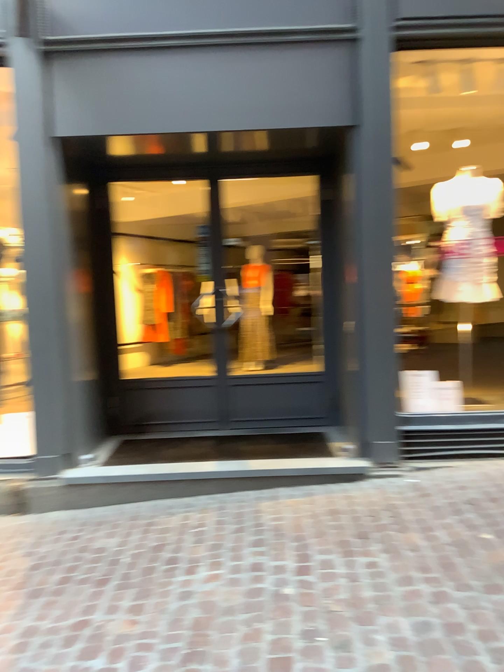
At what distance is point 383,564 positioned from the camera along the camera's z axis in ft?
8.41

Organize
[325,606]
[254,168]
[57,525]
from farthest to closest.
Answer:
[254,168]
[57,525]
[325,606]

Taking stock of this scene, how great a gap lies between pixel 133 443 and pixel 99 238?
1.70 meters

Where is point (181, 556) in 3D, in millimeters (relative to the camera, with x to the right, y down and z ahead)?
(-358, 1169, 2855)

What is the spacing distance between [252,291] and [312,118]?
152cm

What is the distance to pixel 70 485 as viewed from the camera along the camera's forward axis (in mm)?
3818

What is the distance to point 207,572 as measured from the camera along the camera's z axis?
266 centimetres

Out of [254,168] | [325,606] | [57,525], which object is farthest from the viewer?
[254,168]

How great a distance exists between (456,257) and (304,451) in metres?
1.73

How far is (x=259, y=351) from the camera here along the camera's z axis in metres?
4.74

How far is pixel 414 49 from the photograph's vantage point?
12.2 ft

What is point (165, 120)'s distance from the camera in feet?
12.0

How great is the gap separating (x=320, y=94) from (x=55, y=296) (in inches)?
86.4

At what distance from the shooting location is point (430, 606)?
7.24 ft

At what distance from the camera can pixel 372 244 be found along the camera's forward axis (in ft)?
12.0

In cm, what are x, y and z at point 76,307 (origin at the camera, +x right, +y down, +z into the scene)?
(-123, -15, 391)

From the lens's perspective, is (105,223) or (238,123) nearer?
(238,123)

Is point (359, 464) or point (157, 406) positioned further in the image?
point (157, 406)

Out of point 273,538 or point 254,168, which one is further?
point 254,168

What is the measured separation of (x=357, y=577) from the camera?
2.47 meters

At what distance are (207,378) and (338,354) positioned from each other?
113 cm

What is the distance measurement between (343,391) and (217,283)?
1.40 meters

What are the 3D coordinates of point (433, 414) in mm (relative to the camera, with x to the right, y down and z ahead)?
(1268, 599, 3871)
